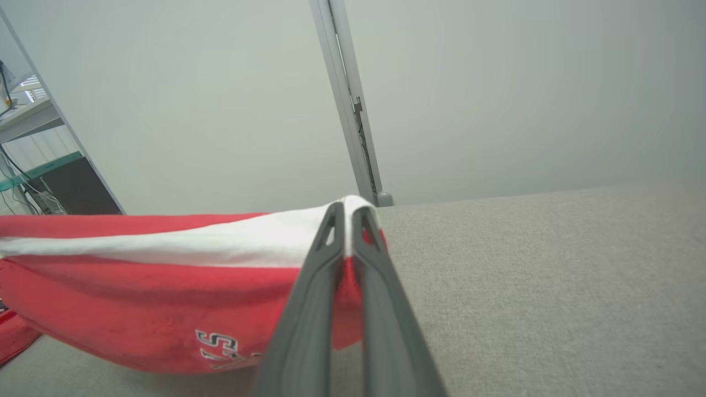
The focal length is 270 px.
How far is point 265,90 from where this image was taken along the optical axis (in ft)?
2.210

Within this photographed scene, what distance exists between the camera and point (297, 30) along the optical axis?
0.595 meters

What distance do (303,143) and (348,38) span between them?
0.888 feet

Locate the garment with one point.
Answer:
(138, 308)

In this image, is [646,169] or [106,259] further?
[646,169]

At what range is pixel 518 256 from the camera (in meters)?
0.269

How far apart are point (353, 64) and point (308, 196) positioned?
0.370 metres

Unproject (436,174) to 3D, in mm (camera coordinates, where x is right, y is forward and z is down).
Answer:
(213, 674, -52)

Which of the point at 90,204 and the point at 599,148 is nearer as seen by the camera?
the point at 599,148

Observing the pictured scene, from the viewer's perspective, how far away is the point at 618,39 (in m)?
0.467

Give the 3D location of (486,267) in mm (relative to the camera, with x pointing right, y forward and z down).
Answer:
(133, 265, 72)

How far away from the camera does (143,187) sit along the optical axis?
3.103 feet

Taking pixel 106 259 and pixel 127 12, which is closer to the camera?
pixel 106 259

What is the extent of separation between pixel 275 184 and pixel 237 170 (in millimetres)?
124

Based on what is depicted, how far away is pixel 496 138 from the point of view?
0.601 meters

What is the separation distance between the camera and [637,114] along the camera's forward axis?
0.507 meters

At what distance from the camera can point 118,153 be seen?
0.901 meters

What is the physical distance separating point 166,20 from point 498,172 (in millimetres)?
896
